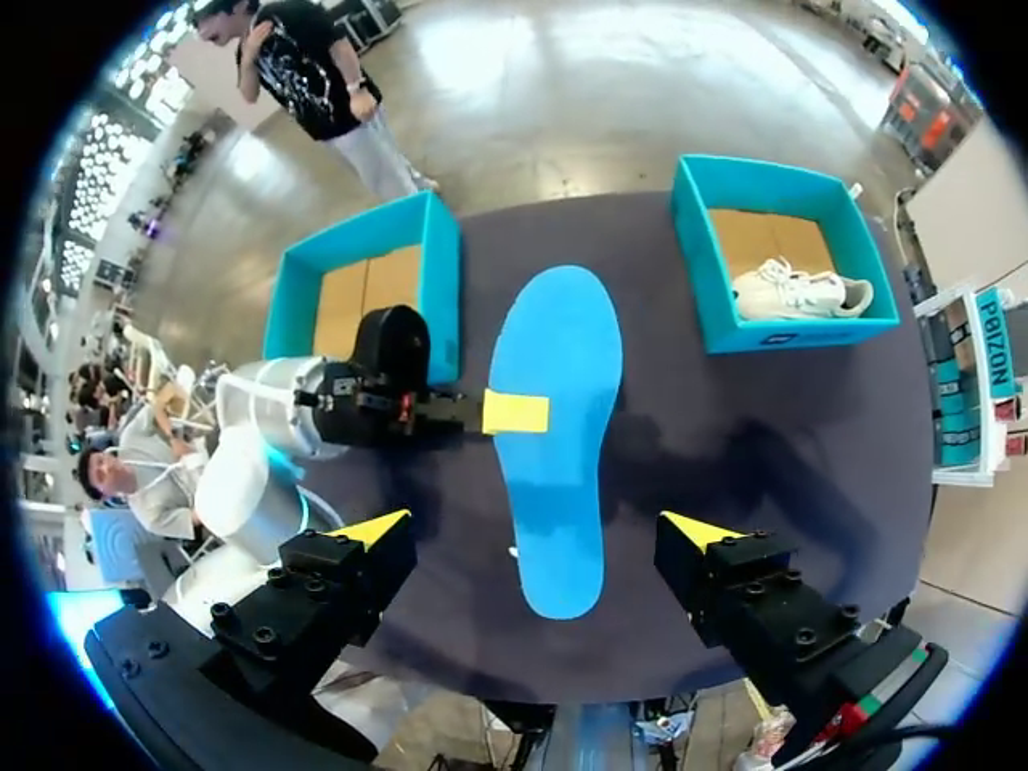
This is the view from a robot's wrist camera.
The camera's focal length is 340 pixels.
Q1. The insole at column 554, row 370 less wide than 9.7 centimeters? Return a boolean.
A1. true

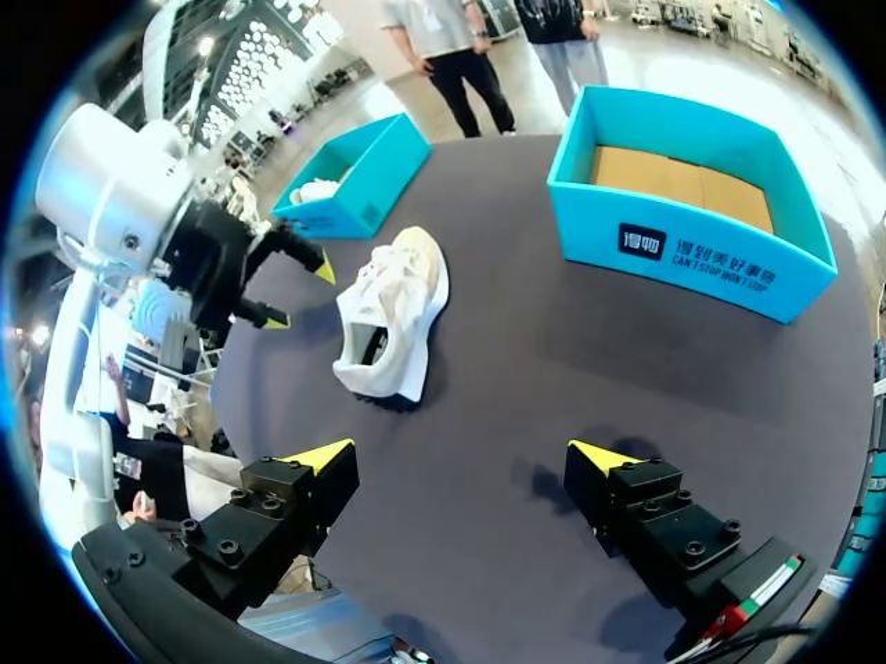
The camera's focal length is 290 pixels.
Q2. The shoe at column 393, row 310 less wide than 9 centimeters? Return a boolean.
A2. false

